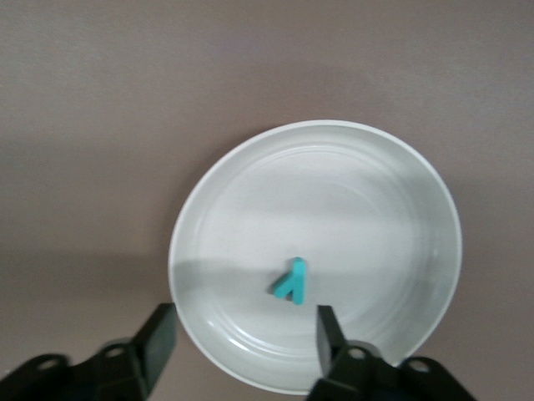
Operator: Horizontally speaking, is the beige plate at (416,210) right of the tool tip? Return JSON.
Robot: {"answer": true}
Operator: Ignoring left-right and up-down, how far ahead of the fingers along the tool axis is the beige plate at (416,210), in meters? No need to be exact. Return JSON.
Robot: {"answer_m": 0.06}
